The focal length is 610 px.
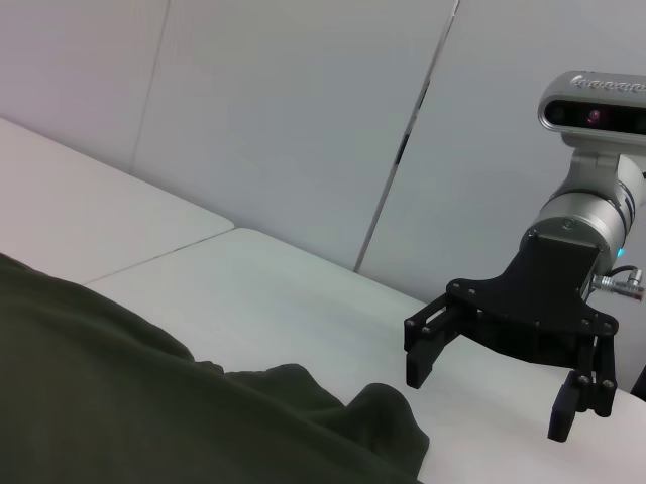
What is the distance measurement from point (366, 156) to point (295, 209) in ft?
0.403

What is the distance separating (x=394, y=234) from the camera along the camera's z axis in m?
0.807

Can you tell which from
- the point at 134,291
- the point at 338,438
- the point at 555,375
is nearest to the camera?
the point at 338,438

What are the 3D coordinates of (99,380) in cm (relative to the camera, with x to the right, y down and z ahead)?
(-15.0, 9.4, 42.9)

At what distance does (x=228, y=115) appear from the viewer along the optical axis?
33.06 inches

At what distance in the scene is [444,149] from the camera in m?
0.766

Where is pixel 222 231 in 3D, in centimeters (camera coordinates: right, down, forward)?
(-12.2, -1.8, 80.5)

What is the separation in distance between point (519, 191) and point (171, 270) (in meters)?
0.423

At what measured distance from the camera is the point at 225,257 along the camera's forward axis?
72.3 centimetres

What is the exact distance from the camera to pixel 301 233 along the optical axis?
844 mm

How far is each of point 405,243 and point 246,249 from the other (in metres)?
0.207

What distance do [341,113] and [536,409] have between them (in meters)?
0.422

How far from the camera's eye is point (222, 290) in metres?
0.634

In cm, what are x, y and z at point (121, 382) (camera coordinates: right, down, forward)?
(-13.6, 9.6, 43.4)

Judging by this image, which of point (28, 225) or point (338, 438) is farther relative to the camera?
point (28, 225)

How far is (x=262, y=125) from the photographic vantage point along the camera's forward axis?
32.62 inches

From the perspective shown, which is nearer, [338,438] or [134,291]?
[338,438]

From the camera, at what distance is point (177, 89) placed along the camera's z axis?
0.853 meters

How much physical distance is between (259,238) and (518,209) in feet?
1.091

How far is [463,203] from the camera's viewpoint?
773 mm

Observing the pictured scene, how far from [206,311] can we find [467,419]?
0.849 feet

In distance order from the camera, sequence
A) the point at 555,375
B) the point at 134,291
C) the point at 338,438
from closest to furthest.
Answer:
1. the point at 338,438
2. the point at 134,291
3. the point at 555,375
